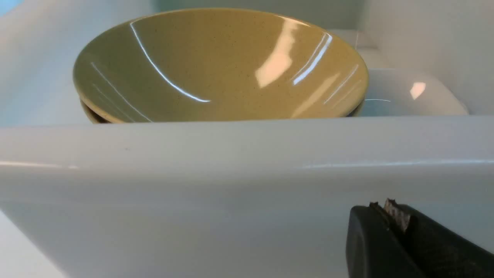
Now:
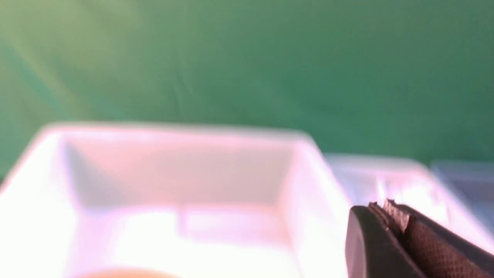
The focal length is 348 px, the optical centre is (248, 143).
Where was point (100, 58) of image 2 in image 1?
out of view
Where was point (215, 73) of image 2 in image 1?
out of view
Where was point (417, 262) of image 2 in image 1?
on the gripper
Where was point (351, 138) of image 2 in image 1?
out of view
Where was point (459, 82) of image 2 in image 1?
out of view
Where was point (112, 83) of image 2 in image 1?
out of view
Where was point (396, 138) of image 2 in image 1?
out of view
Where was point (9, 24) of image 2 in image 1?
out of view
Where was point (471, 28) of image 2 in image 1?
out of view
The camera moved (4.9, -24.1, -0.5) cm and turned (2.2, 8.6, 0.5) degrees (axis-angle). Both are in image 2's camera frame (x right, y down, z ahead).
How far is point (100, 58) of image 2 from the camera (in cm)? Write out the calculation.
Match in image 1: out of view, so can't triangulate
Depth ≈ 49.2 cm
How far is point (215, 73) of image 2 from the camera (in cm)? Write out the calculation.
Match in image 1: out of view, so can't triangulate
Depth ≈ 51.4 cm
